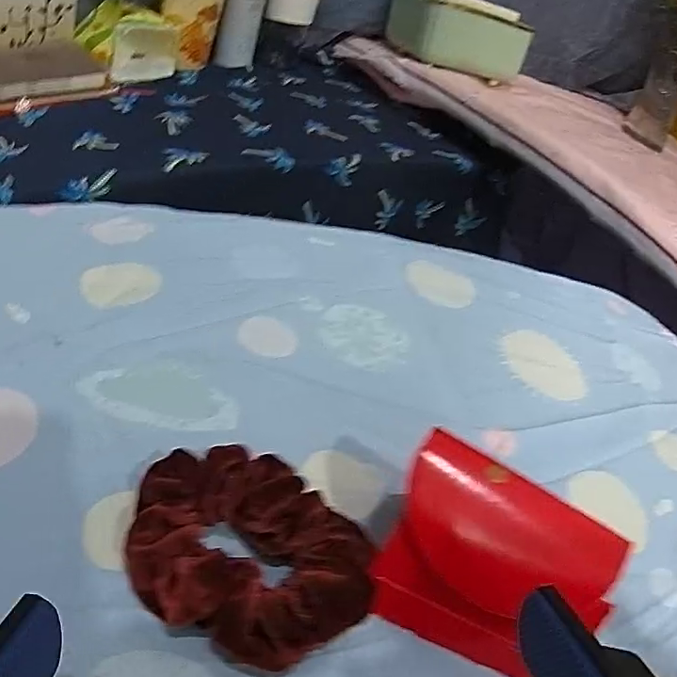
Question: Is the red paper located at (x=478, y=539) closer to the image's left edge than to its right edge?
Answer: no

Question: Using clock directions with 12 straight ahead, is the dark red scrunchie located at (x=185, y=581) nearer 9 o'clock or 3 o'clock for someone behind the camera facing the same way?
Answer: 9 o'clock

